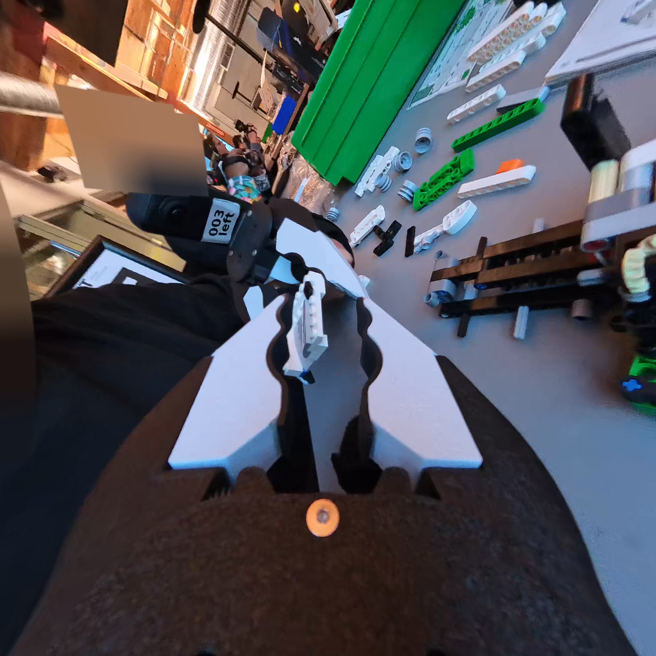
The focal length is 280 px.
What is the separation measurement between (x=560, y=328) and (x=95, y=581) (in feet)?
0.577

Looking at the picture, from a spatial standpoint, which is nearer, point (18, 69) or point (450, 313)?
point (450, 313)

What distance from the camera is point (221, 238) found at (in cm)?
25.2

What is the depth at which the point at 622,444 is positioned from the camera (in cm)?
10.0

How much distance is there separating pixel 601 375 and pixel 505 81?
25.4 cm

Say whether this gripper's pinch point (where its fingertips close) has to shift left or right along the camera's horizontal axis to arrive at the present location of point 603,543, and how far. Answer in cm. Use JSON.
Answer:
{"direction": "right", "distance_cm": 9.7}

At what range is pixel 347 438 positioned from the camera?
0.749 feet

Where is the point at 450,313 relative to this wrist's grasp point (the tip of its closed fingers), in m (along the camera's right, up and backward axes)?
(0.081, -0.006, -0.027)

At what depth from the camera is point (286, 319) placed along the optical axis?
12.1 centimetres

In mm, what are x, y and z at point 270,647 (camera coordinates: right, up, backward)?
(-8, -43, -37)

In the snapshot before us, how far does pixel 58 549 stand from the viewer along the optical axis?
174 mm

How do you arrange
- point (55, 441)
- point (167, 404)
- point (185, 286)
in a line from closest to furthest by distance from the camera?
1. point (167, 404)
2. point (55, 441)
3. point (185, 286)

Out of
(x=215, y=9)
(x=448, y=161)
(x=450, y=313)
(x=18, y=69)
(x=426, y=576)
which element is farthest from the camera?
(x=215, y=9)

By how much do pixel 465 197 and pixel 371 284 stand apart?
0.111 metres

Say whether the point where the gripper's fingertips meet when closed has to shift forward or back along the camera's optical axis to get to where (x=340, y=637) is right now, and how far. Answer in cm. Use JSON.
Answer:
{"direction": "back", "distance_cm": 11.5}

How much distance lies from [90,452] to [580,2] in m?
0.483

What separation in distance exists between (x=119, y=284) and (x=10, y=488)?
0.834 ft

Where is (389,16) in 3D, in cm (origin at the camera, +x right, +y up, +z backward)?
(7.5, 37.6, -33.3)

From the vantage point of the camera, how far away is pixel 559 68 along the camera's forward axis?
6.86 inches

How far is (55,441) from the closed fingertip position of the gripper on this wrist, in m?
0.233

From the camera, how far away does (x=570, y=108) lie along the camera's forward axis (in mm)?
87

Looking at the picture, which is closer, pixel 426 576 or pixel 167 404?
pixel 426 576

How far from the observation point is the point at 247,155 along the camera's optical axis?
136.3cm

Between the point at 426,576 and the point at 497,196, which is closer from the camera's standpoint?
the point at 426,576

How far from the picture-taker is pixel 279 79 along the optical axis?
225.1 cm

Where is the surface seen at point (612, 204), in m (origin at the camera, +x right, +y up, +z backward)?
(0.091, 0.039, -0.088)

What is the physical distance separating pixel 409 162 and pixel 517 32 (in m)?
0.119
